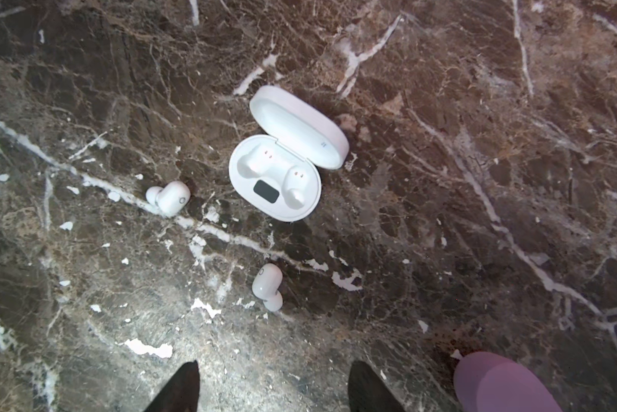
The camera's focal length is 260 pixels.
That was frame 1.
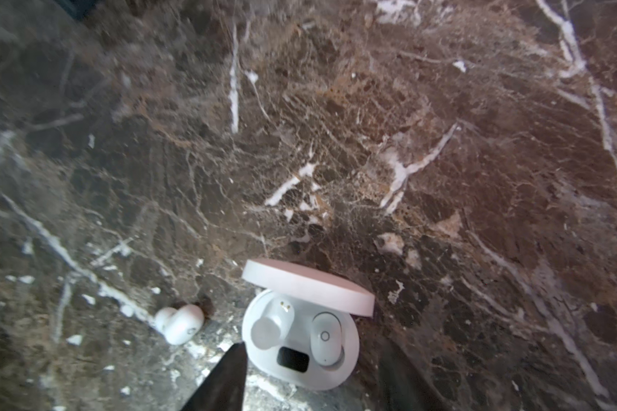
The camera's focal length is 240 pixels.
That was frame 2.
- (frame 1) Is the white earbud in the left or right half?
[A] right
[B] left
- [B]
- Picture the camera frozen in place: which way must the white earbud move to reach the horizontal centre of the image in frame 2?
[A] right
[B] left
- [A]
